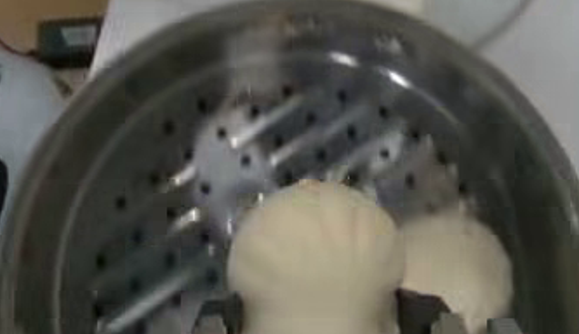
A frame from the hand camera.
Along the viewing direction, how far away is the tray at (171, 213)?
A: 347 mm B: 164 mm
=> A
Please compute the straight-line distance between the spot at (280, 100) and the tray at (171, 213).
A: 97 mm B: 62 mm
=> A
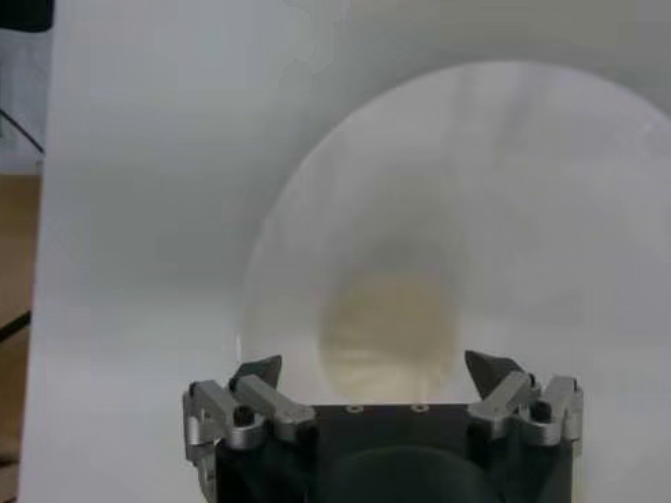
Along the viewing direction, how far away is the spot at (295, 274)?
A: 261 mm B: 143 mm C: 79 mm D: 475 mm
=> A
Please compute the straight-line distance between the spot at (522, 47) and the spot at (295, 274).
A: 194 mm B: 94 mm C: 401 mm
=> A
